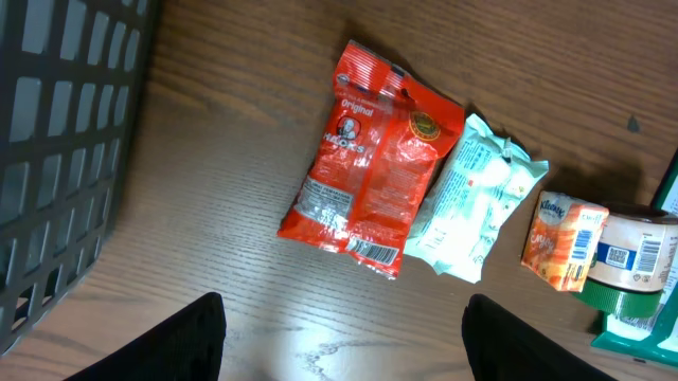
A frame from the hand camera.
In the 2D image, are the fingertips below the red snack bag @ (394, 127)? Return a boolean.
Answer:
True.
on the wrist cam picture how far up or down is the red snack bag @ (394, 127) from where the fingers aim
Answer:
Up 0.1 centimetres.
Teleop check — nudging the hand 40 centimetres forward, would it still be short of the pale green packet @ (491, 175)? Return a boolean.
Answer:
False
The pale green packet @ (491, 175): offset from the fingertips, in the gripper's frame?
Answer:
Right 12.4 centimetres, down 4.1 centimetres, forward 18.9 centimetres.
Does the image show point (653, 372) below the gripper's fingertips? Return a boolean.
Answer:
True.
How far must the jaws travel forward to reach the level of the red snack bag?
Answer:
Roughly 18.3 centimetres.
